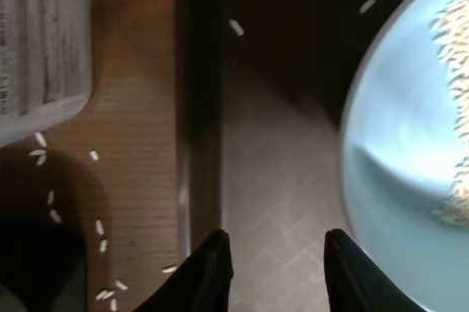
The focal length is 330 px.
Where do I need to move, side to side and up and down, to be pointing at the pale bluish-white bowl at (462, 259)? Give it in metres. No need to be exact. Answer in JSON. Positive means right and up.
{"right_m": 0.08, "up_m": -0.04}

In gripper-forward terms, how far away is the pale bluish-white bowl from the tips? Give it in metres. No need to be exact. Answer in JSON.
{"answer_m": 0.03}

